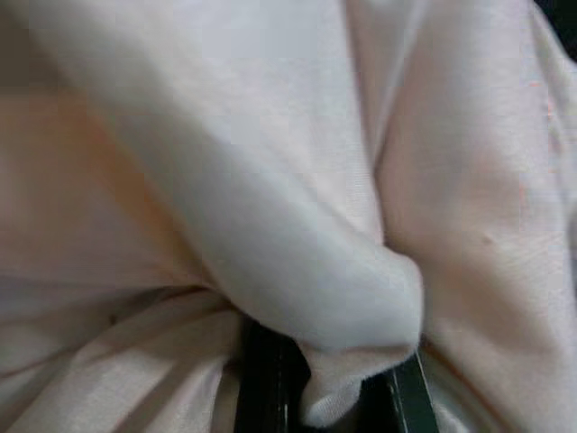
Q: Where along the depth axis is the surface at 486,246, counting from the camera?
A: 64 millimeters
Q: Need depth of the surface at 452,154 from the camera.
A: 65 millimeters
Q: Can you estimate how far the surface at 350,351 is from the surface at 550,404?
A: 36 millimeters
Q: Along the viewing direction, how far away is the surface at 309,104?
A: 63 millimeters
